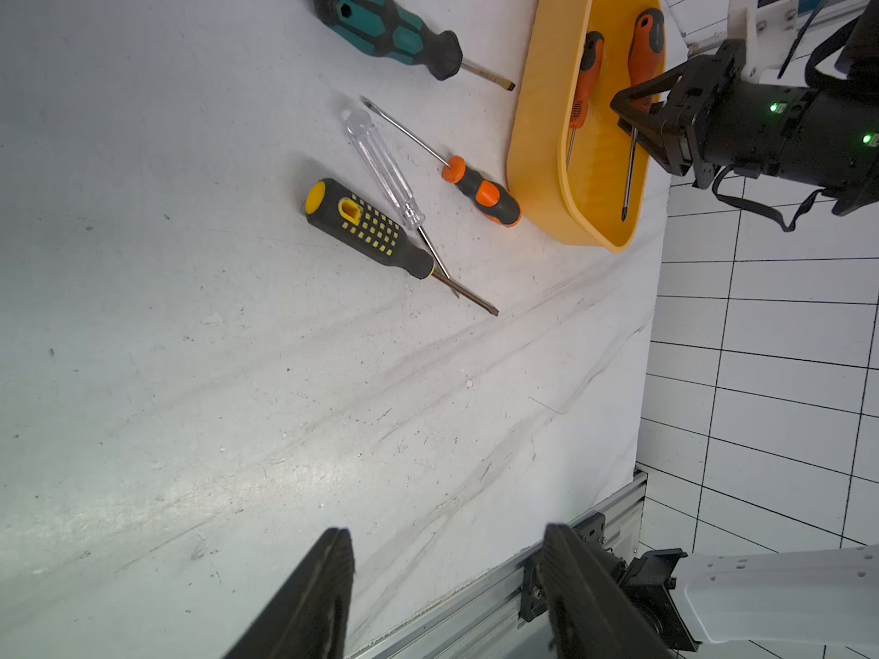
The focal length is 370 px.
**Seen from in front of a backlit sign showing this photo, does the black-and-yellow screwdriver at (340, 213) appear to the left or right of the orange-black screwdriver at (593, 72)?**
left

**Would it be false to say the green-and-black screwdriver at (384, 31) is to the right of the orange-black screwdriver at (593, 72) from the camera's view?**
yes

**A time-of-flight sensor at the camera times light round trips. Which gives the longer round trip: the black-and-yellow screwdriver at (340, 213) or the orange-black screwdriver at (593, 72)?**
the orange-black screwdriver

